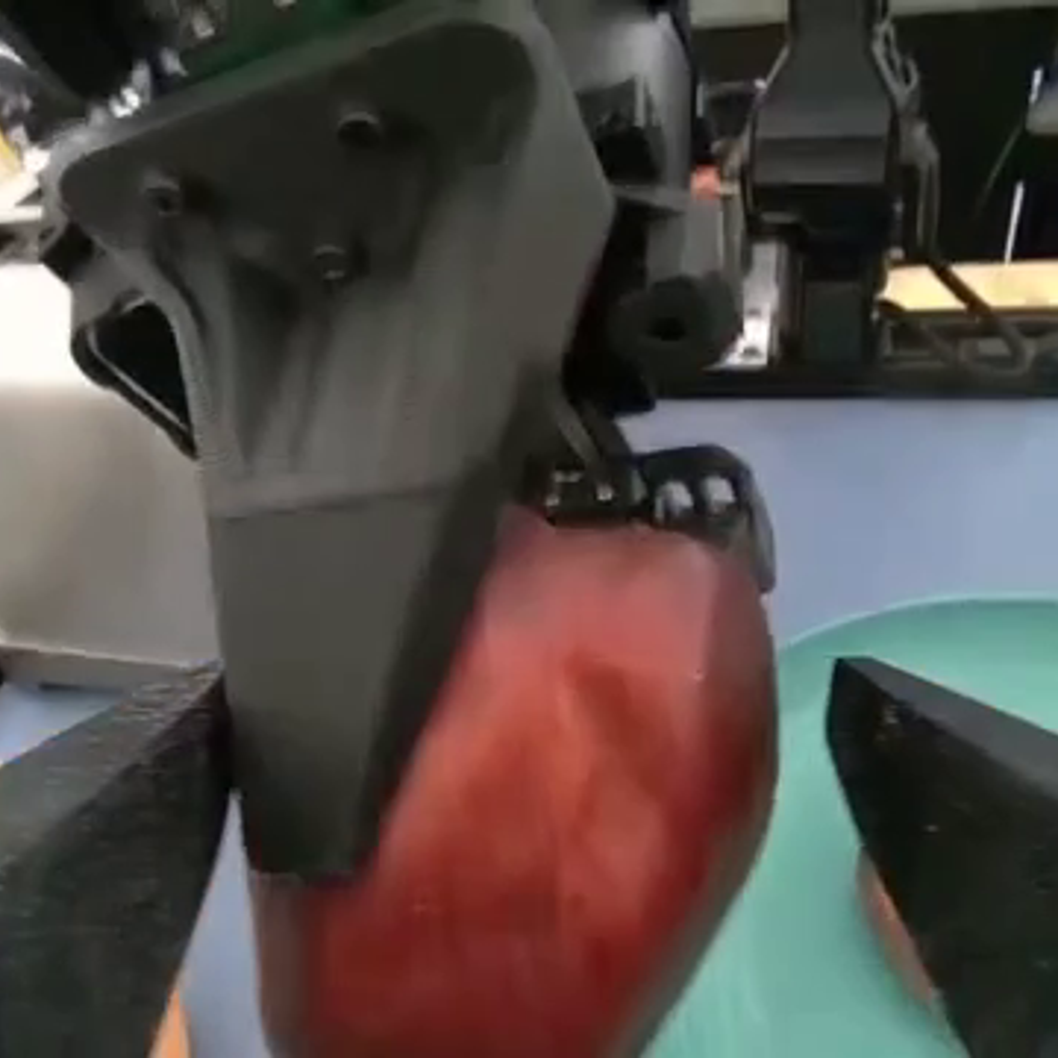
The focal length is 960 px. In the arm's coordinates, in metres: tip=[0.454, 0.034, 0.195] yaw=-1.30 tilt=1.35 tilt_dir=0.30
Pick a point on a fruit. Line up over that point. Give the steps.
Fruit: at (533, 780)
Spot straight below the gripper: (556, 704)
Error right in the image ≈ -0.003 m
Error up in the image ≈ -0.018 m
Image right, in the arm's axes = (cos(yaw), sin(yaw)) = (cos(-1.30), sin(-1.30)) = (0.267, -0.964)
Image up, in the arm's axes = (-sin(yaw), cos(yaw)) = (0.964, 0.267)
Move = error right * image right + error up * image up = -0.003 * (0.267, -0.964) + (-0.018) * (0.964, 0.267) = (-0.018, -0.002) m
Goal = tip + move = (0.454, 0.034) + (-0.018, -0.002) = (0.436, 0.032) m
Length of the move = sqrt((-0.018)^2 + (-0.002)^2) = 0.018 m
Lined up before moving (within 0.02 m)? 0.018 < 0.02, so yes
